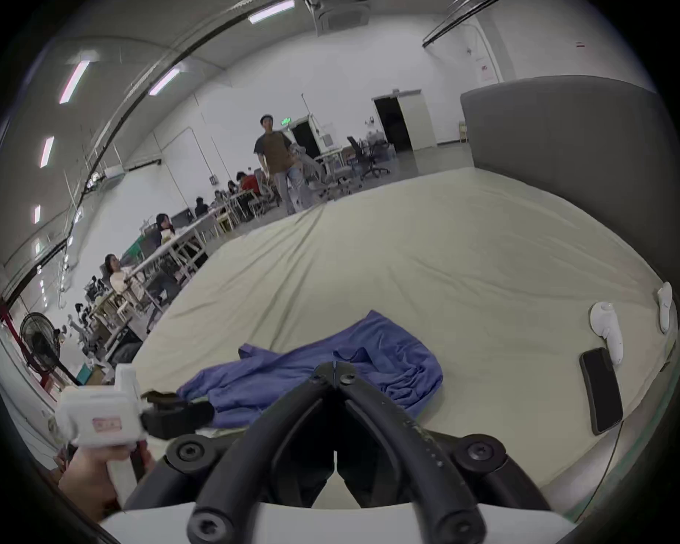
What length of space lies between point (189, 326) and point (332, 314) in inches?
23.95

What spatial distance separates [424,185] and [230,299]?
1.086 m

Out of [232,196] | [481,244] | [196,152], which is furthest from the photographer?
[196,152]

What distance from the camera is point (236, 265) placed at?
965 millimetres

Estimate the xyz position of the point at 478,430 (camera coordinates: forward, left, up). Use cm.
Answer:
(18.9, -19.0, -21.5)

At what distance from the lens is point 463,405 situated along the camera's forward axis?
0.228 m

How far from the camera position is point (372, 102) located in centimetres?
501.2

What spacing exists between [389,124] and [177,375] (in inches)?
286.53

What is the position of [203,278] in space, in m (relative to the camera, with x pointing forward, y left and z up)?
(1.018, 0.768, -0.038)

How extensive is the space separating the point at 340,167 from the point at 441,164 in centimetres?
196.6

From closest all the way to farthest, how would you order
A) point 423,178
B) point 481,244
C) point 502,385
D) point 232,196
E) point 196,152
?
point 502,385, point 481,244, point 423,178, point 232,196, point 196,152

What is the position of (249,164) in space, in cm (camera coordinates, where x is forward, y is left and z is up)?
(675.8, 338.0, 404.4)

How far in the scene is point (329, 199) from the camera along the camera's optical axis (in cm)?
352.8

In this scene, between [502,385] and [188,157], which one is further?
[188,157]

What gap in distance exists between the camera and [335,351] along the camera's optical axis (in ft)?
1.235

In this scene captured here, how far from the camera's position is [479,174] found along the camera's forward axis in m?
0.945

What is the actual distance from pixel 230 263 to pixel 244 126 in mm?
7655

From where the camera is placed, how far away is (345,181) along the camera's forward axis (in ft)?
13.372

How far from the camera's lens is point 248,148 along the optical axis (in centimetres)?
635.6

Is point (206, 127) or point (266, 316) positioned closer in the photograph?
point (266, 316)

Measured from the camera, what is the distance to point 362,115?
533.0cm

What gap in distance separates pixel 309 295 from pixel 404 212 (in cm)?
51.2

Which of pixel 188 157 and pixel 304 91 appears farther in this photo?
pixel 188 157
